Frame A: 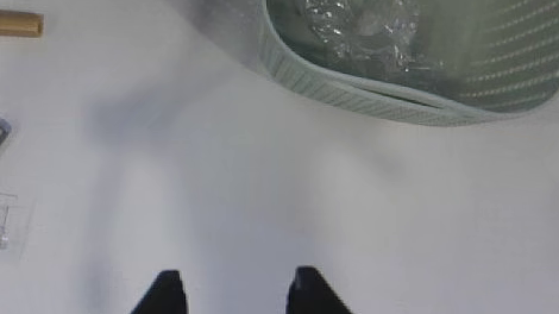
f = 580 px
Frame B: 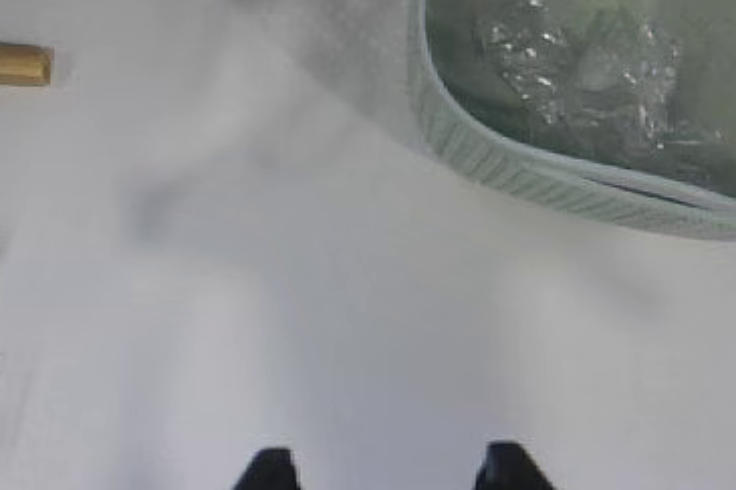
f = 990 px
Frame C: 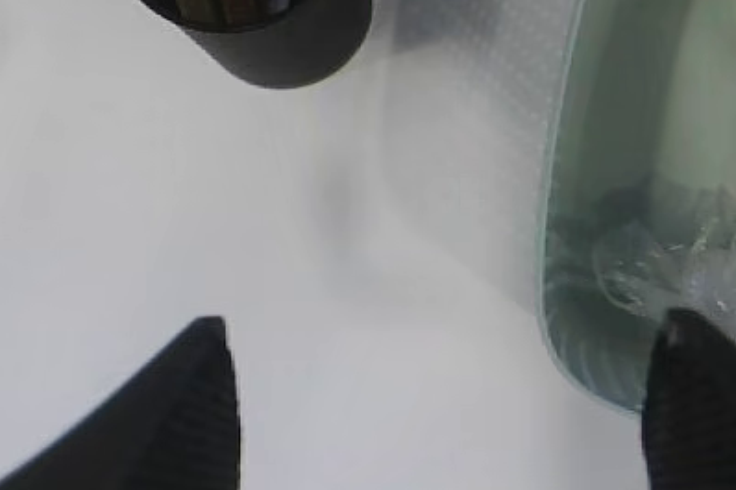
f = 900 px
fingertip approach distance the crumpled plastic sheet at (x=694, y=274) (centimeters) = 20
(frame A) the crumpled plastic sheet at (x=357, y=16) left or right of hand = right
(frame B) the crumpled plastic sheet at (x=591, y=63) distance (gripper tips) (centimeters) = 22
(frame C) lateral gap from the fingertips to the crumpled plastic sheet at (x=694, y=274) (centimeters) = 10 right
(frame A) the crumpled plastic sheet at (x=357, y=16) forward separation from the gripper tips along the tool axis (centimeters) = 22
